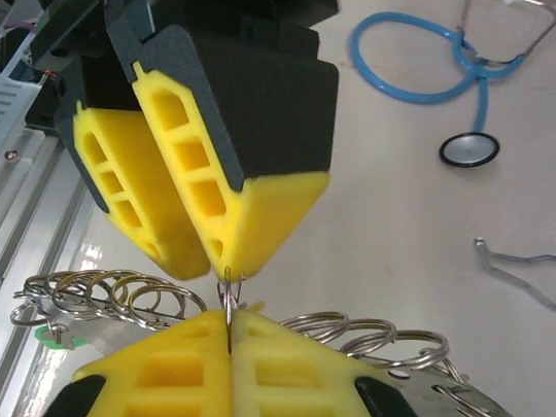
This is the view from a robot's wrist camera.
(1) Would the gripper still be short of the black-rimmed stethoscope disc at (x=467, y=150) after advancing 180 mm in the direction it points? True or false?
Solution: true
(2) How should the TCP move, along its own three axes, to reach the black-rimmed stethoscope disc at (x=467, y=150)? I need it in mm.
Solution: right: 208 mm, down: 57 mm, forward: 260 mm
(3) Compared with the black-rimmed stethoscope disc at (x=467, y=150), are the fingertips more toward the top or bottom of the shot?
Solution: bottom
